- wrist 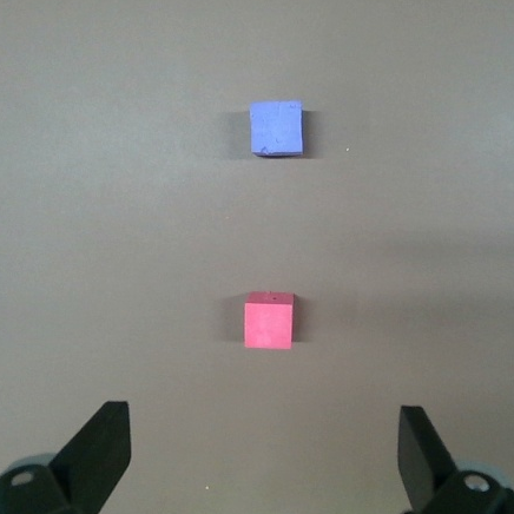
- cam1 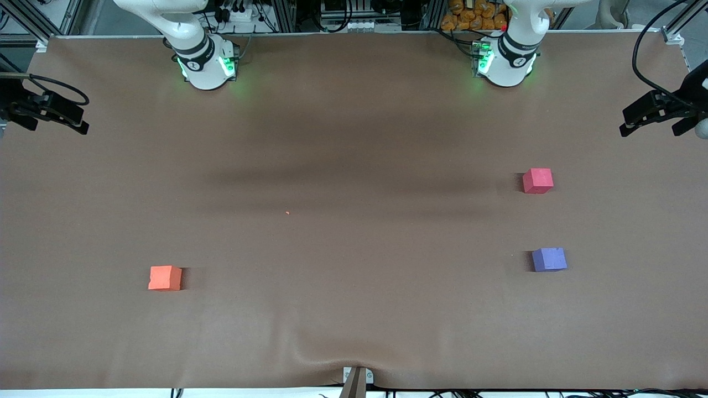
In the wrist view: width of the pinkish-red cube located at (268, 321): 0.061 m
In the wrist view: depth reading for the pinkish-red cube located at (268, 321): 0.578 m
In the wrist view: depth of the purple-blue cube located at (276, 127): 0.540 m
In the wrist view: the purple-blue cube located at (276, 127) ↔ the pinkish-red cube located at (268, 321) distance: 0.237 m
